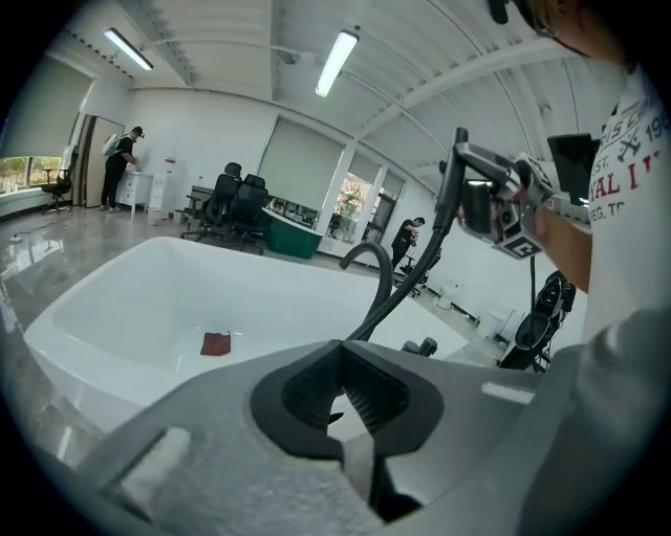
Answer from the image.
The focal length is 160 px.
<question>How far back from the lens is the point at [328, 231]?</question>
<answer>361.9 centimetres</answer>
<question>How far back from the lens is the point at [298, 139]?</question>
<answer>268.5 centimetres</answer>
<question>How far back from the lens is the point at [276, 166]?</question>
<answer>278.6 centimetres</answer>
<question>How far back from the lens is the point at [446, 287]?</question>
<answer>302.3 centimetres</answer>
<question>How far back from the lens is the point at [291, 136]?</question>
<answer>262.1 centimetres</answer>
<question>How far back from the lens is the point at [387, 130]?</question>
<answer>236.0 centimetres</answer>
